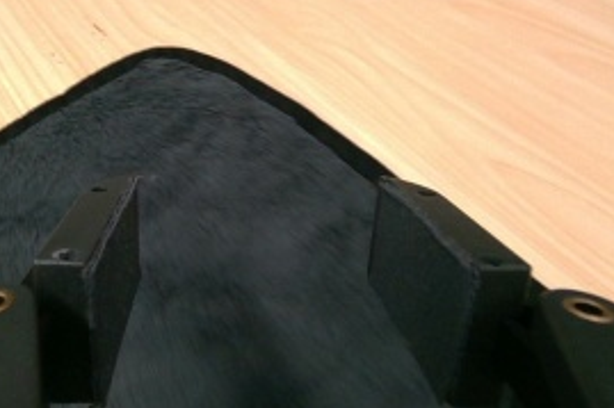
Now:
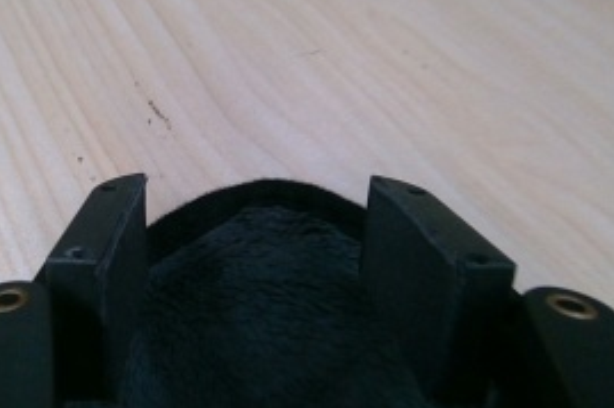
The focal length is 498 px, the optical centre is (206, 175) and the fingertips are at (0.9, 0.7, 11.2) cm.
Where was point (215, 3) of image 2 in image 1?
out of view
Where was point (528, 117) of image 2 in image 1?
[316, 12]
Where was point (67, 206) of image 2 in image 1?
[46, 75]
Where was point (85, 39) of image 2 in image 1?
out of view
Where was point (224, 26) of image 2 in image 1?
out of view
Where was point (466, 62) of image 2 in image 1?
out of view
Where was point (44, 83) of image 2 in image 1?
[30, 21]
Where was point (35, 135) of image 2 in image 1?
[25, 46]
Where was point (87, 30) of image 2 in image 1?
out of view
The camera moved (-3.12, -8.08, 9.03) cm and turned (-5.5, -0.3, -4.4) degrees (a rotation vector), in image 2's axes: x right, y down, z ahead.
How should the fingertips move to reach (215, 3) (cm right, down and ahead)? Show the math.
Same point in image 1: out of view, so can't triangulate
Depth by eye: about 17.2 cm
Right of the camera = (x - centre x) * depth / focal length = (215 - 206) * 17.2 / 498 = 0.3 cm
Down from the camera = (y - centre y) * depth / focal length = (3 - 175) * 17.2 / 498 = -5.9 cm
Offset = (right, down, depth) - fingertips = (0.3, -5.9, 17.2) - (0.9, 0.7, 11.2) = (-0.6, -6.6, 6.0) cm
Between the fingers? no
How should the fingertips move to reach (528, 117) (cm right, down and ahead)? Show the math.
Same point in image 1: (316, 12)
Lens distortion: small
With the camera's turn undone = (316, 12) rotated by (5.5, 0.3, 4.4) degrees = (337, -33)
Disparity in x = 337 - 528 = -191 px
Pixels from centre = 337 - 206 = 131 px
Depth = (focal length * move right - pixels from centre * move ahead) / disparity = (498 * (-3.12) - 131 * 9.03) / (-191) = (-1553.76 - 1182.93) / (-191) = -2736.69 / (-191) = 14.3 cm
Right of the camera = (x - centre x) * depth / focal length = (528 - 206) * 14.3 / 498 = 9.2 cm
Down from the camera = (y - centre y) * depth / focal length = (117 - 175) * 14.3 / 498 = -1.7 cm
Offset = (right, down, depth) - fingertips = (9.2, -1.7, 14.3) - (0.9, 0.7, 11.2) = (8.3, -2.4, 3.1) cm
Between the fingers? no
